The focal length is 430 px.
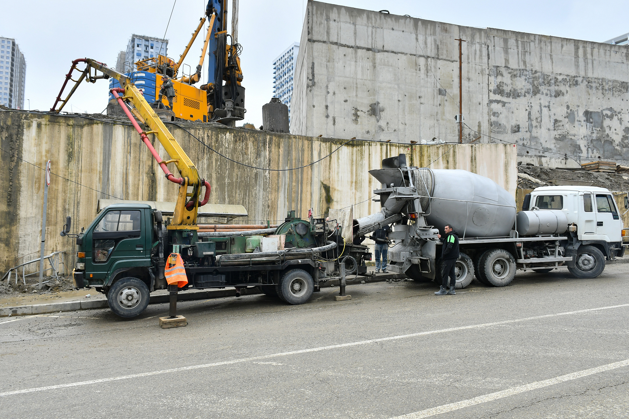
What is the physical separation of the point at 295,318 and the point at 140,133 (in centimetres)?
612

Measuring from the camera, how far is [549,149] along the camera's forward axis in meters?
29.4

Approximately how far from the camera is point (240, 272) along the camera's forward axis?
9.17 m

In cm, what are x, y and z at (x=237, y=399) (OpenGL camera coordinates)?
(-73, -180, -402)

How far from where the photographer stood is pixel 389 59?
2647 centimetres

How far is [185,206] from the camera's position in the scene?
30.2ft

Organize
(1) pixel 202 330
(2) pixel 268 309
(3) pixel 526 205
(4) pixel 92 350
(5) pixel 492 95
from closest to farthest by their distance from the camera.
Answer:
(4) pixel 92 350, (1) pixel 202 330, (2) pixel 268 309, (3) pixel 526 205, (5) pixel 492 95

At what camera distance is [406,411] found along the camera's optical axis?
3.68m

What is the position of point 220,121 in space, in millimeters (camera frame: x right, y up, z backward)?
(-3920, 3667, -17708)

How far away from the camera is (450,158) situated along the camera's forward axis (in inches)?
669

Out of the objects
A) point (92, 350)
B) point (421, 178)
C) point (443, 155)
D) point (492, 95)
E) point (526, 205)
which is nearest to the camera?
point (92, 350)

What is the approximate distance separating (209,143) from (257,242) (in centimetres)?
605

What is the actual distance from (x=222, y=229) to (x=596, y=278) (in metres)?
10.4

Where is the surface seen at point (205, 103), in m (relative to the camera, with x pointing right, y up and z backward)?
(-4.40, 4.27, -17.19)

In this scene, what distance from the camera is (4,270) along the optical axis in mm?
11583

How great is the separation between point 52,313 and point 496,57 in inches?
1156

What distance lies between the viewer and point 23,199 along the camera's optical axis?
11871 millimetres

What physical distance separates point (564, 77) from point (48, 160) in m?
31.7

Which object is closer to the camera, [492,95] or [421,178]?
[421,178]

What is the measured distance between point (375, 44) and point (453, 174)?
17704 millimetres

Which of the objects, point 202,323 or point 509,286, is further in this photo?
point 509,286

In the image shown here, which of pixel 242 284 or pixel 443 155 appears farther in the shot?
pixel 443 155

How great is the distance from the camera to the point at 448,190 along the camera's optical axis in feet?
35.7
